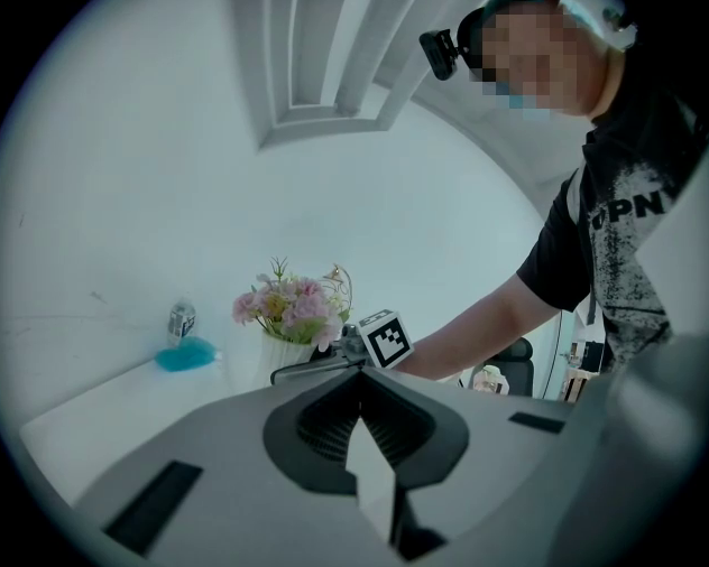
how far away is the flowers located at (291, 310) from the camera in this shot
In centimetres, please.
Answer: Around 19.1 cm.
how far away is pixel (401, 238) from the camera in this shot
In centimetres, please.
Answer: Around 70.5 cm.
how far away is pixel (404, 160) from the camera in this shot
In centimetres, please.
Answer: Around 74.5 cm.
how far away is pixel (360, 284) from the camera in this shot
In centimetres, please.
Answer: Around 64.6 cm.
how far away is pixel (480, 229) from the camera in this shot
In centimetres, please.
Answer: Around 86.4 cm.
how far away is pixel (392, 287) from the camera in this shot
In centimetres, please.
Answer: Around 68.1 cm.
